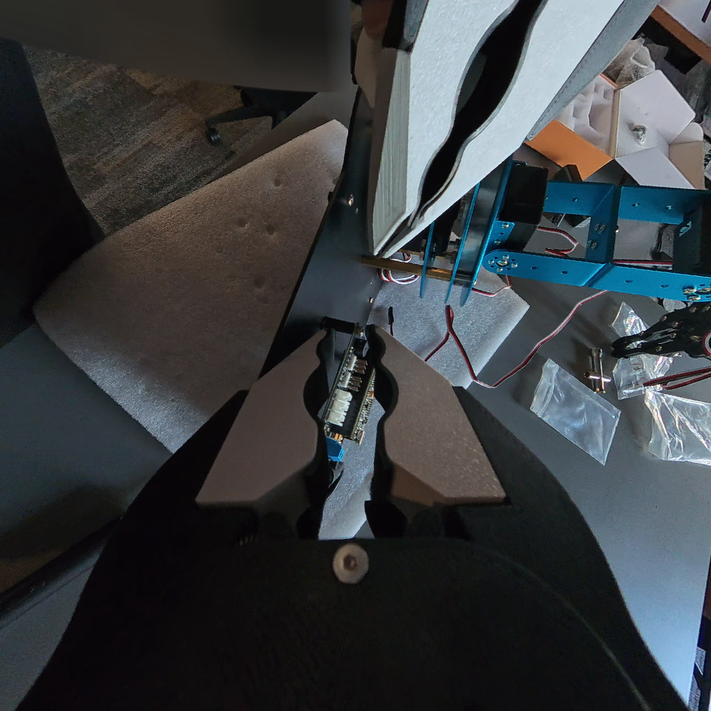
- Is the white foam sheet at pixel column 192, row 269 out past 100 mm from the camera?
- yes
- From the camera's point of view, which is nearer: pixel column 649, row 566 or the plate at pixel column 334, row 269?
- That would be the plate at pixel column 334, row 269.
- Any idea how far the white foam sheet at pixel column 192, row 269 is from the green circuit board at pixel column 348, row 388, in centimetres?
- About 17.3 cm, straight-line.
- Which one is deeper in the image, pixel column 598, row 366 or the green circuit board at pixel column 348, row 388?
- Pixel column 598, row 366 is the farther one.
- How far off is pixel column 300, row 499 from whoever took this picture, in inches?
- 2.8 in.
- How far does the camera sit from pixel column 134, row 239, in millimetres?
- Maybe 222 mm.
